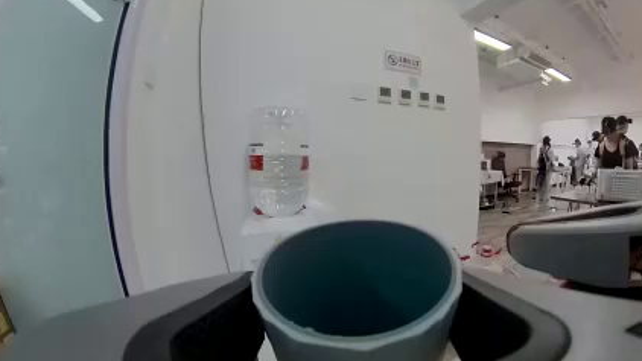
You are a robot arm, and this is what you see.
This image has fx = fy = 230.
The longest visible dimension of the bottle at pixel column 279, row 150 is 434 mm.
The bottle at pixel column 279, row 150 appears at a camera distance of 852 mm.
The physical width of the bottle at pixel column 279, row 150 comes out to 234 mm.
As the crow flies, the bottle at pixel column 279, row 150 to the cup at pixel column 356, row 300 is 812 mm.
